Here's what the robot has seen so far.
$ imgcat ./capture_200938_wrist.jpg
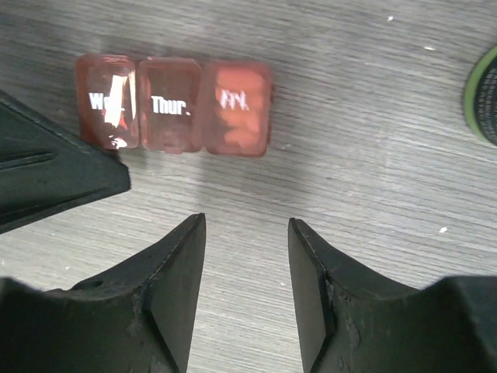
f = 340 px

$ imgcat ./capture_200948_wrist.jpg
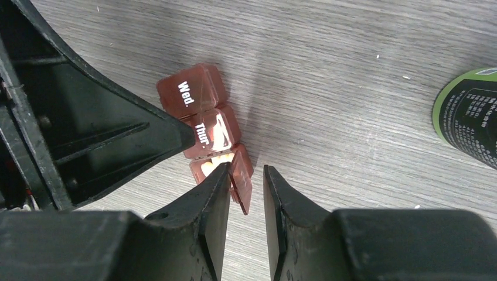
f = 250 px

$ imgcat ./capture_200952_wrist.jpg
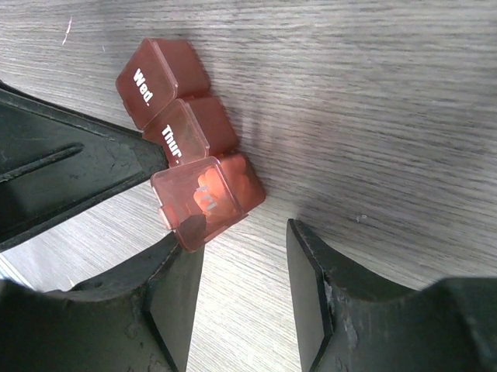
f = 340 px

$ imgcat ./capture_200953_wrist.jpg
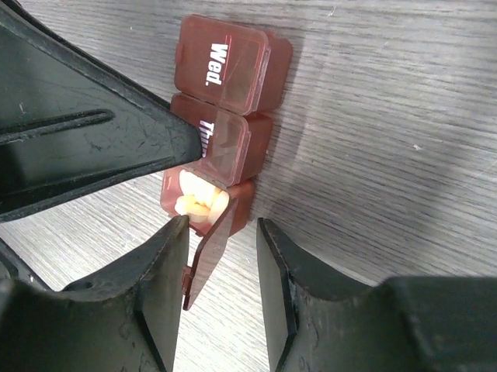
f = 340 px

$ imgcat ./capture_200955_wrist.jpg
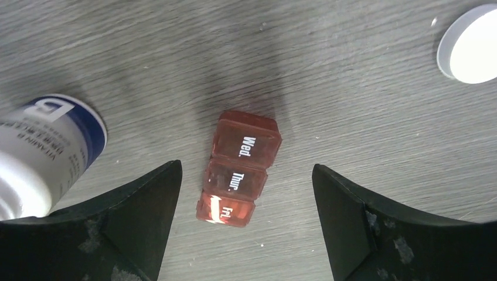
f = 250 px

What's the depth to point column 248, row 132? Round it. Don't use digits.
Six inches.
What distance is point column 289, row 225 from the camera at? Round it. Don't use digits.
Nine inches.
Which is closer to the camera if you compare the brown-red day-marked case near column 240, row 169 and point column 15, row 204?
Point column 15, row 204.
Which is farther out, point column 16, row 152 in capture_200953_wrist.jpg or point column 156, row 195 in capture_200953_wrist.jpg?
Point column 156, row 195 in capture_200953_wrist.jpg.
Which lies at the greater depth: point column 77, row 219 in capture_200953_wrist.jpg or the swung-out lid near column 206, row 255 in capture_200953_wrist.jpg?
Point column 77, row 219 in capture_200953_wrist.jpg.
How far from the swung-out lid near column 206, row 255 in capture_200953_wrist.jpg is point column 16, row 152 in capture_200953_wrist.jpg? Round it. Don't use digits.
Three inches.
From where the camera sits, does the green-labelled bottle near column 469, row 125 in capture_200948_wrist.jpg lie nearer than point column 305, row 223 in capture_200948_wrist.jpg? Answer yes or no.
No.
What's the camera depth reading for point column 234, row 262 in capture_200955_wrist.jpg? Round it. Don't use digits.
Ten inches.
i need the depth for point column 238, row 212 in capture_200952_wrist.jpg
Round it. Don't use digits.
Six inches.
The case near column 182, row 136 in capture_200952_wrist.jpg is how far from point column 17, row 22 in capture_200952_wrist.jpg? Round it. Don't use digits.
Nine inches.
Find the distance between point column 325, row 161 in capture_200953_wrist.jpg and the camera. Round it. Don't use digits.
Five inches.
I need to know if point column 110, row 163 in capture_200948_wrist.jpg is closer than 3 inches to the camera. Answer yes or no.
No.
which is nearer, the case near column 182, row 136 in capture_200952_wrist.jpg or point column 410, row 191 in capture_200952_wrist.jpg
Point column 410, row 191 in capture_200952_wrist.jpg.
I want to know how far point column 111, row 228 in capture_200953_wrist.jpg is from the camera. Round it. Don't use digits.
Nine inches.
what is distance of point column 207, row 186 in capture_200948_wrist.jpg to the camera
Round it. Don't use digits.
Four inches.
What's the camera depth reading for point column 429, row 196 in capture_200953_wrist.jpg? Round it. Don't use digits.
Four inches.
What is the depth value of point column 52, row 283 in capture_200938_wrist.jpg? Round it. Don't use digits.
Eight inches.
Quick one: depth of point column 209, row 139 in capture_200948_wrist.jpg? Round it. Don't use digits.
Seven inches.
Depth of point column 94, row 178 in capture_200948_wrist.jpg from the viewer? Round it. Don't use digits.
Five inches.
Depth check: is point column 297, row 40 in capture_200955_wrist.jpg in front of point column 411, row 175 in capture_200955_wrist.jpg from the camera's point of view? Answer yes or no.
Yes.
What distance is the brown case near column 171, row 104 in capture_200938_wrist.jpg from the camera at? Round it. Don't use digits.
Six inches.
